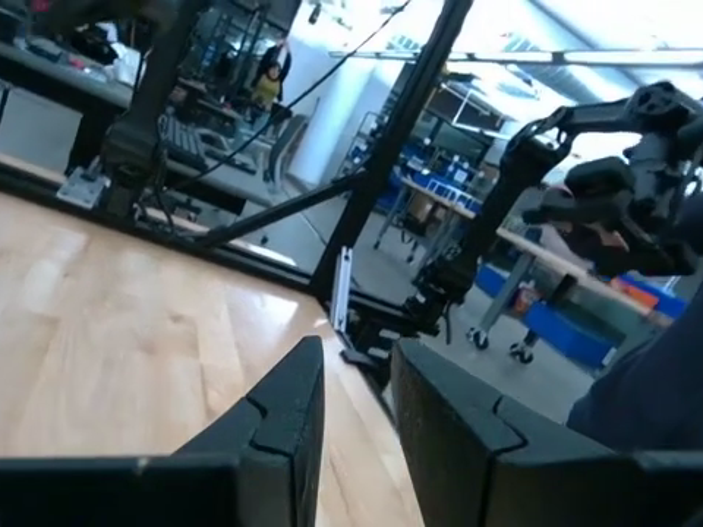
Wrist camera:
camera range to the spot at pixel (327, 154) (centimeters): 503.7
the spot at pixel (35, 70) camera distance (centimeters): 87.1
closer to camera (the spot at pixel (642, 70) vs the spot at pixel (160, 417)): spot at pixel (160, 417)
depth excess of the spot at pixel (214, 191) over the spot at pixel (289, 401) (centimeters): 99.6
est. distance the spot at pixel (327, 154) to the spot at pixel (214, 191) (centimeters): 408.9
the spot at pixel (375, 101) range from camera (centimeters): 492.7
